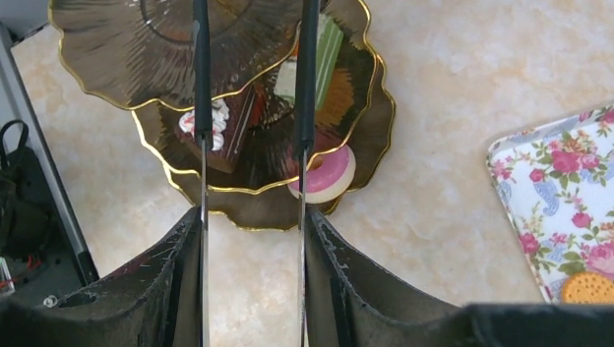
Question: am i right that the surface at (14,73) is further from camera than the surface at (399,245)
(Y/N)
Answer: Y

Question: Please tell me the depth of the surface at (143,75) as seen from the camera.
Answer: 22.5 centimeters

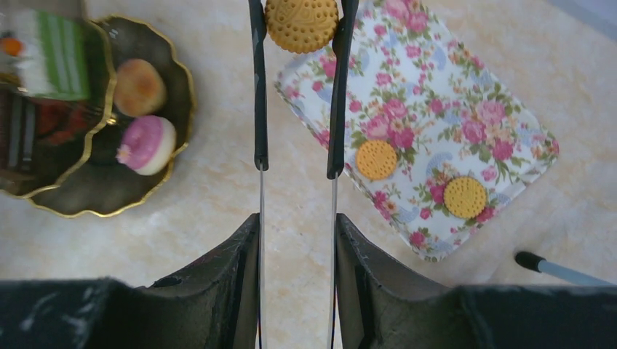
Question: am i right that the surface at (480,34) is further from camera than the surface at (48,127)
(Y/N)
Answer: Y

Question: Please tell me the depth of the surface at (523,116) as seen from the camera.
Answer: 37.5 centimeters

